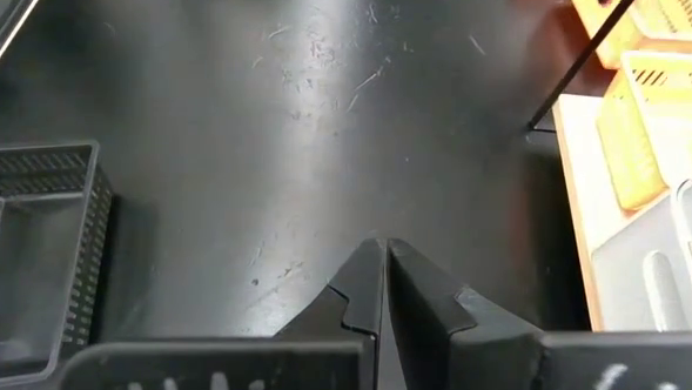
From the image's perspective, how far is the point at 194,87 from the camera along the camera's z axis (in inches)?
14.55

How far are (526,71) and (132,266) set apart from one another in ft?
1.35

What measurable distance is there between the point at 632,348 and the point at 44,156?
1.139 ft

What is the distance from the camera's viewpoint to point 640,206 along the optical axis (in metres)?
0.26

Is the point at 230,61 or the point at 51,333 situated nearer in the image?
the point at 51,333

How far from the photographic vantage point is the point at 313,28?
0.41 meters

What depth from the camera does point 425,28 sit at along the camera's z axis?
0.42 meters

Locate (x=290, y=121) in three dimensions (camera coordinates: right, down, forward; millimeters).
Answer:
(-51, -68, 355)

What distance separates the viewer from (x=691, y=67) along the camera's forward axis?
0.28 meters

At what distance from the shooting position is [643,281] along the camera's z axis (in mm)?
204

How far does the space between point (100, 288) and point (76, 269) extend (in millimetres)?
52

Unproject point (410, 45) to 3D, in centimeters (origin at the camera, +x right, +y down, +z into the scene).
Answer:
(6.9, -15.9, 40.4)

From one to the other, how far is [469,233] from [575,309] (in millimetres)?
97

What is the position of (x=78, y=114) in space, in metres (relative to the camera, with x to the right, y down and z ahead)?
(-0.243, -0.073, 0.351)

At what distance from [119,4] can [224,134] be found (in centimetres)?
21.4

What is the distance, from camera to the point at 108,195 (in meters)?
0.30

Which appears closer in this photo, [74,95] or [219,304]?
[219,304]

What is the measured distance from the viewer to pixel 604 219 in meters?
0.27

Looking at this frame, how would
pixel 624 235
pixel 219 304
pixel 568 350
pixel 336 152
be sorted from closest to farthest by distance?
pixel 568 350, pixel 624 235, pixel 219 304, pixel 336 152

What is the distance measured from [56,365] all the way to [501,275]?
300 millimetres

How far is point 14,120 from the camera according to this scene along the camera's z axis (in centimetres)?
34.6

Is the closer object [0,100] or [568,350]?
[568,350]

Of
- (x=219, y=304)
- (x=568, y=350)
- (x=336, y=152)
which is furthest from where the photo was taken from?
(x=336, y=152)
